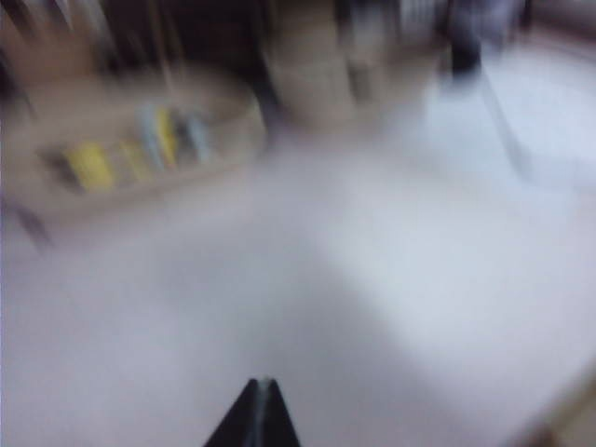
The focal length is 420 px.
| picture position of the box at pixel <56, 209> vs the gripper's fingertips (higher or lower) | Higher |
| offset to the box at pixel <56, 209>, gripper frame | Left by 16.5 cm, then down by 5.4 cm, then forward by 19.5 cm |
